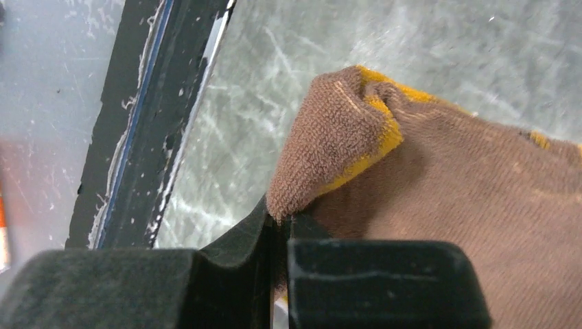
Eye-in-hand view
Q1. What distance separates the spot at x=113, y=128 from the camera, in centimeters? Reply in plain English.
A1. I'd estimate 25.8 centimetres.

Q2. Need to know how much deeper the spot at x=240, y=60 is than the spot at x=359, y=190. Report lengths in centimeters. Reply in plain English.
A2. The spot at x=240, y=60 sits 6.2 centimetres further back.

Q3. Quick one: depth of the spot at x=443, y=205, in centimeters? Reply in plain English.
A3. About 12.4 centimetres.

Q4. Not the pixel distance, the real one: how far is the spot at x=60, y=189 from the spot at x=240, y=60, in centimeters? Reply in plain English.
A4. The distance is about 25.6 centimetres.

